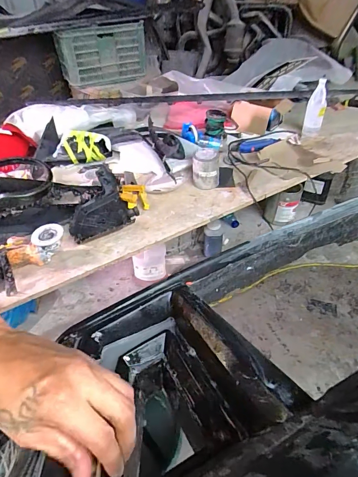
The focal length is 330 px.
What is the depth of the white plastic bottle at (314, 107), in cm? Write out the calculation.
Endpoints: (323, 78), (309, 136)
Actual span ~ 28.2 cm
Span in the image = sqrt((323 - 309)**2 + (136 - 78)**2) = 60 px
Depth = focal length * actual span / span in the image = 330 * 28.2 / 60 = 155.1 cm
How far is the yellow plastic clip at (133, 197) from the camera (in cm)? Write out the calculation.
Endpoints: (119, 196), (147, 196)
Actual span ~ 10.3 cm
Span in the image = 147 - 119 = 28 px
Depth = focal length * actual span / span in the image = 330 * 10.3 / 28 = 121.4 cm
